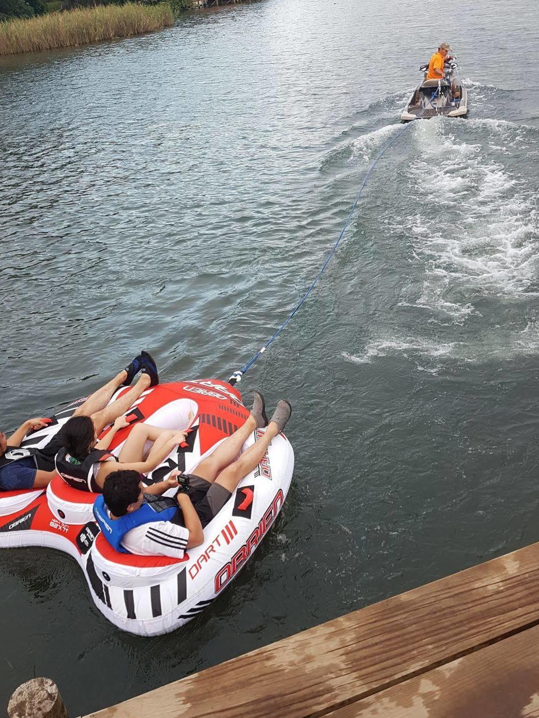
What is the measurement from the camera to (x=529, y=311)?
8119mm

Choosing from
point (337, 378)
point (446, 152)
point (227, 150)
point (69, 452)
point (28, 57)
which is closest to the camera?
point (69, 452)

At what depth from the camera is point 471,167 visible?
1310 cm

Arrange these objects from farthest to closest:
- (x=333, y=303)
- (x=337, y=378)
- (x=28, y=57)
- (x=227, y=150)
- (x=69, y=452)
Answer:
(x=28, y=57) > (x=227, y=150) > (x=333, y=303) > (x=337, y=378) > (x=69, y=452)

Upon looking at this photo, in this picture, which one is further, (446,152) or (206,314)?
(446,152)

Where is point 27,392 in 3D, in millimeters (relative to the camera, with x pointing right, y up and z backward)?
(-3068, -423, -8332)

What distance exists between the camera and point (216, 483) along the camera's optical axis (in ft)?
17.6

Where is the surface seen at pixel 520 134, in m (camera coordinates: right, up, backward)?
(5.67, 5.07, -14.65)

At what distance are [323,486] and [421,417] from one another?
1.34 m

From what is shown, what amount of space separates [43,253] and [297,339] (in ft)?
20.3

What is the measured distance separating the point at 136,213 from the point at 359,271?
19.5 feet

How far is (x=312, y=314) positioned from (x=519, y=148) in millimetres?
7843

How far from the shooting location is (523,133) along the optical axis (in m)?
14.7

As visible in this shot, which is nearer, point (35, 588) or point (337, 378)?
point (35, 588)

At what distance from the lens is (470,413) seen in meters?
6.71

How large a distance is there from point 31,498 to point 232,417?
1957 millimetres

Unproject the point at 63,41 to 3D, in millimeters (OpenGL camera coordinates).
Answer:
(-12029, 18578, -38197)

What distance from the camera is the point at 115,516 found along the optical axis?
15.5ft

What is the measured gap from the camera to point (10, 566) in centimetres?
591

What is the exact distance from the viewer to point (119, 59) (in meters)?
33.9

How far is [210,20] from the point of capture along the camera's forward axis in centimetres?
5020

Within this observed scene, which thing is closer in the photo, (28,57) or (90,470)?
(90,470)

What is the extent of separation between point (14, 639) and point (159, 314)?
5.37 meters
